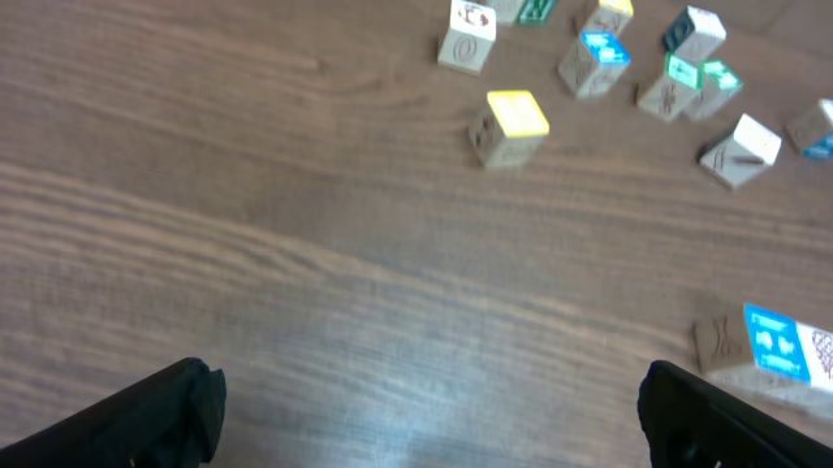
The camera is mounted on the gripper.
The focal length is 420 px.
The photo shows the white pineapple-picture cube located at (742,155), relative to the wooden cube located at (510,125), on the right.
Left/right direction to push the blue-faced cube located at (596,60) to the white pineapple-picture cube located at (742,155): right.
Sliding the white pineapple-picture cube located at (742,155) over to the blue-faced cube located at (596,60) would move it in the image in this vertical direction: up.
